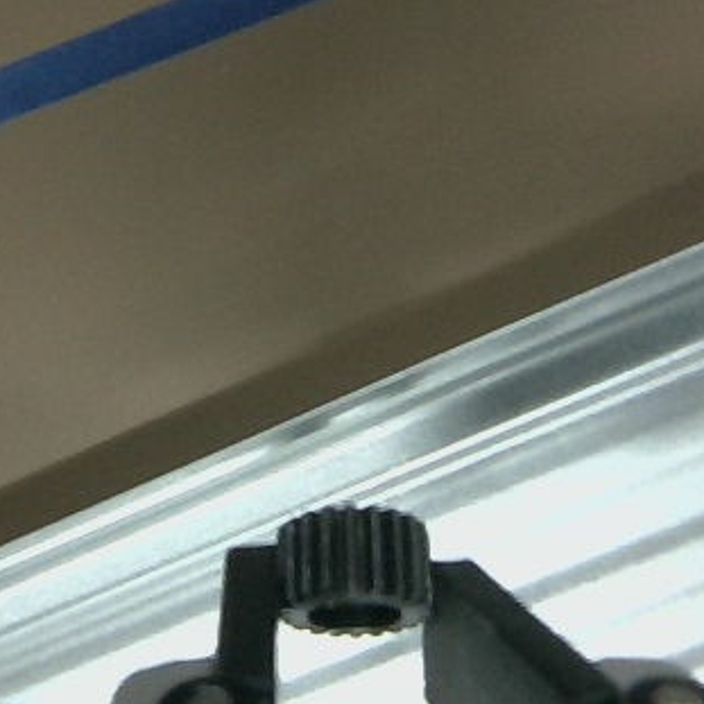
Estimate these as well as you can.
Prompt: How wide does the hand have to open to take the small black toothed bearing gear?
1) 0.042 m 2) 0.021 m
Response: 2

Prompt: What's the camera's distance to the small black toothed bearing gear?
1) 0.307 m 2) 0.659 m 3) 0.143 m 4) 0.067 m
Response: 3

